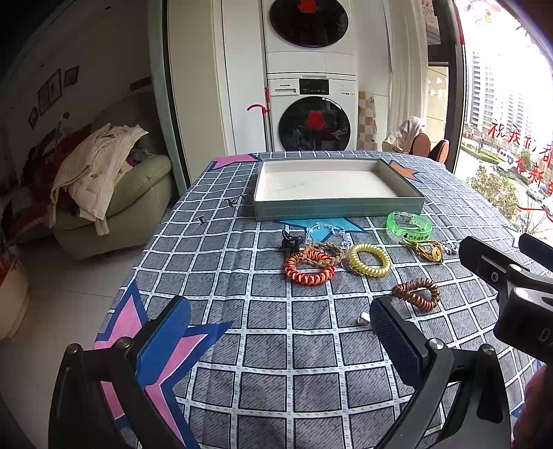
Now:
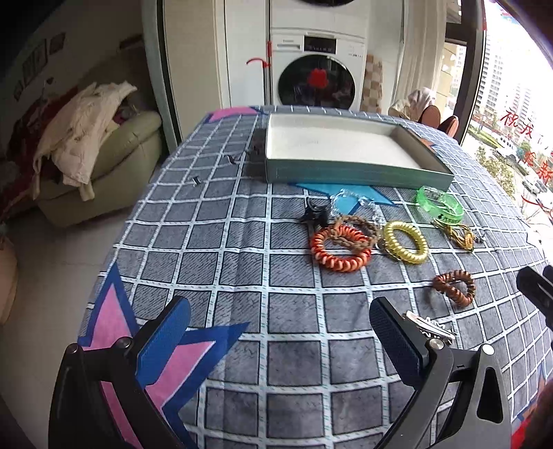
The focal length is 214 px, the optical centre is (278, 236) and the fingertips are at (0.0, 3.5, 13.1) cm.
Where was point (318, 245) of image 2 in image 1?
[290, 265]
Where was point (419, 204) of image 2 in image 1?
[388, 228]
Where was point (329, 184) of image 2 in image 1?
[307, 219]
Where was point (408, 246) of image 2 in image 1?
[371, 264]
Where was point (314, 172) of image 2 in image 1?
[294, 210]
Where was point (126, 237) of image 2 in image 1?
[143, 262]
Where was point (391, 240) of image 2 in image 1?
[354, 259]
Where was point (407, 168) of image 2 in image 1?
[380, 198]
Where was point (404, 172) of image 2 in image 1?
[377, 202]
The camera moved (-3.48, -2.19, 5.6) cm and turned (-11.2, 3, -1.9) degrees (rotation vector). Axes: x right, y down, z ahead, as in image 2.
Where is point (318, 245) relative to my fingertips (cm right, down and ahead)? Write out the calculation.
Match in image 1: (290, 265)
Lens distortion: small
Corrected for the turn = (290, 265) rotated by (11.2, -3, 1.9) degrees = (278, 223)
Shift in x = 278 − 318 = -40 px
Pixels from centre = 278 − 278 = 0 px
Depth = (focal length × move right − pixels from centre × move ahead) ÷ shift = (214 × (-3.48) − 0 × 5.6) ÷ (-40) = (-744.72 − 0) ÷ (-40) = -744.72 ÷ (-40) = 18.6 cm
Right of the camera = (x − centre x) × depth ÷ focal length = (318 − 278) × 18.6 ÷ 214 = 3.5 cm
Down from the camera = (y − centre y) × depth ÷ focal length = (245 − 236) × 18.6 ÷ 214 = 0.8 cm
Offset = (right, down, depth) − fingertips = (3.5, 0.8, 18.6) − (0.0, 3.5, 13.1) = (3.5, -2.7, 5.5) cm
Between the fingers? no
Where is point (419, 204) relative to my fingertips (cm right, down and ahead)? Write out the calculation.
Match in image 1: (388, 228)
Lens distortion: too large to triangulate
Depth by eye ≈ 23.0 cm
Right of the camera ≈ 18.2 cm
Down from the camera ≈ -4.1 cm
Offset = (right, down, depth) − fingertips = (18.2, -4.1, 23.0) − (0.0, 3.5, 13.1) = (18.2, -7.6, 9.9) cm
Between the fingers? no
